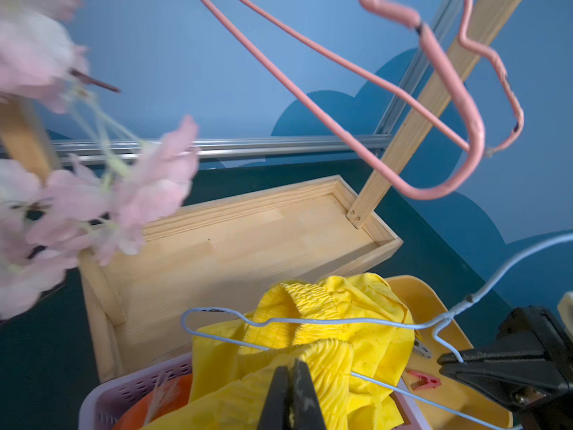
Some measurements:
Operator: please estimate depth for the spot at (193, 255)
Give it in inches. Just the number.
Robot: 16.4
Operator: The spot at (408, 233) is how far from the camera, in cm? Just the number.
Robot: 64.3
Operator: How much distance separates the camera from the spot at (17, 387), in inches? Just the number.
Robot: 10.1
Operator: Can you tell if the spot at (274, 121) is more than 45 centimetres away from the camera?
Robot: Yep
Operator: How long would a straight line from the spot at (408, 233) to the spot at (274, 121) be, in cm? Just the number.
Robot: 44.4
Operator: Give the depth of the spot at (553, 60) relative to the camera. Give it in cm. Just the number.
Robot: 49.3
